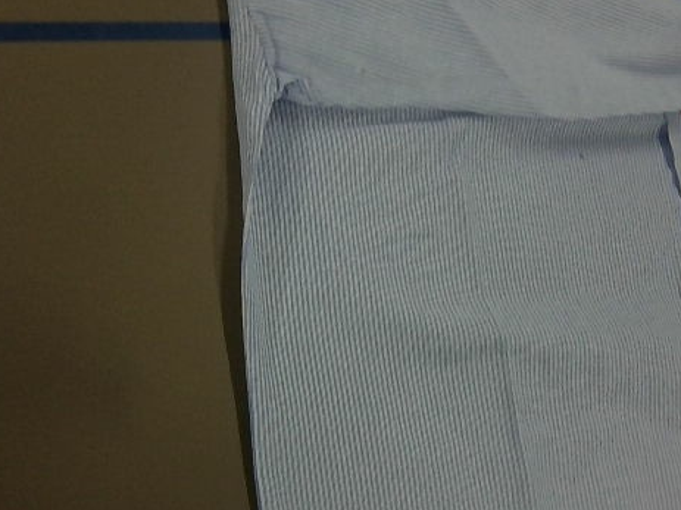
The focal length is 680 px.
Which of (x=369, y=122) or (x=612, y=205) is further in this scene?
(x=612, y=205)

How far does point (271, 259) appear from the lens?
32.2cm

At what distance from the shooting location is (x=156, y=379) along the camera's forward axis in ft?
0.990

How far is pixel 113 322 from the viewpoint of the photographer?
0.303 m

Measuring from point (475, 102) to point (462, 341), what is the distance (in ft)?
0.404

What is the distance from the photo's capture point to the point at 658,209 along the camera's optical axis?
1.262ft

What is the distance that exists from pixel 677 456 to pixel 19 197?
1.146ft

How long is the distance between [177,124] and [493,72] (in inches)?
6.45

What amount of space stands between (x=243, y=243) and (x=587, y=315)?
18.3cm

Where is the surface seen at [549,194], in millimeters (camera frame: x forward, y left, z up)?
(368, -113, 33)

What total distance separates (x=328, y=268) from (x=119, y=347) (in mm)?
100

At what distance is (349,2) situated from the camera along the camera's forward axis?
34.6cm

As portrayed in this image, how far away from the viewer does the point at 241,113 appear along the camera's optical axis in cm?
32.5

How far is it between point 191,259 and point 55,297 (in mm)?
60

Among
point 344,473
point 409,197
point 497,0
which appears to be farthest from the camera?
point 497,0

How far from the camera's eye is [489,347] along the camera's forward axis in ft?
1.090

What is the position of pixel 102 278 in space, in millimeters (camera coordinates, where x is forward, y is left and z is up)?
(305, 105, -10)

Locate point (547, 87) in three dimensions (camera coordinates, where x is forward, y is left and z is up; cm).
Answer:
(36.6, -11.1, 9.0)

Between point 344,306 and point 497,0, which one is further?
point 497,0

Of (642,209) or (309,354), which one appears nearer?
(309,354)

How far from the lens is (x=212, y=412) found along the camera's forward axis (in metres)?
0.305

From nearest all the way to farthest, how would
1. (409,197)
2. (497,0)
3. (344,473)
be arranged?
(344,473) → (409,197) → (497,0)

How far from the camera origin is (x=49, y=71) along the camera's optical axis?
0.318 meters
